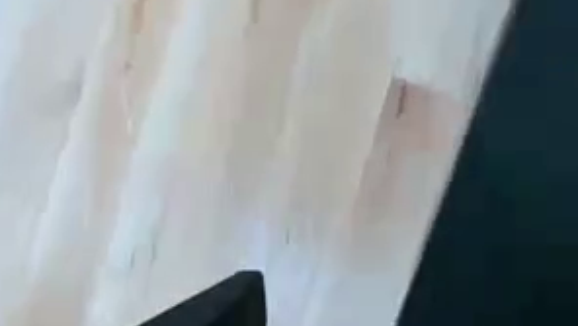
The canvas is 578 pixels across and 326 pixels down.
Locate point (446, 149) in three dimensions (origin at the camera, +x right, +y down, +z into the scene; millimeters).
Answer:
(91, -8, 357)

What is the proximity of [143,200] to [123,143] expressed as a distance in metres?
0.036

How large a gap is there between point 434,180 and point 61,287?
0.234m

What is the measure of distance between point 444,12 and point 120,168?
0.703ft

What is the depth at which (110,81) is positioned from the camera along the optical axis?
407 mm

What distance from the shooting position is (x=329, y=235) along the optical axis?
369 mm

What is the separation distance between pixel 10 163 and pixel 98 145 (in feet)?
0.187

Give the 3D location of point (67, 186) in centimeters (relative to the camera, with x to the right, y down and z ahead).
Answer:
(-13.1, 1.5, 40.9)

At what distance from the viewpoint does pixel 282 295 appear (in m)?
0.373

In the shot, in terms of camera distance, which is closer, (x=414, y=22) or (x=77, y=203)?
(x=414, y=22)

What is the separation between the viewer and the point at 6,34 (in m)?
0.425

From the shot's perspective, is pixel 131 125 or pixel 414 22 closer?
pixel 414 22

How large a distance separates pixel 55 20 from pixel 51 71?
3.1cm

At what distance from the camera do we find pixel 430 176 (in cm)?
35.8

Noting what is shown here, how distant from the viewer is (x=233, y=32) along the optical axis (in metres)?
0.391

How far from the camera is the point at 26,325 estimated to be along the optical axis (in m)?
0.410

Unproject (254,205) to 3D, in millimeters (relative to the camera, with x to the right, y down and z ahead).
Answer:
(-19, 26, 381)

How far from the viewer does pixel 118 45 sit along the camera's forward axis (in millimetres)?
408

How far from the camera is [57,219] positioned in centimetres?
40.9

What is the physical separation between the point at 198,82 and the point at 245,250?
104 millimetres
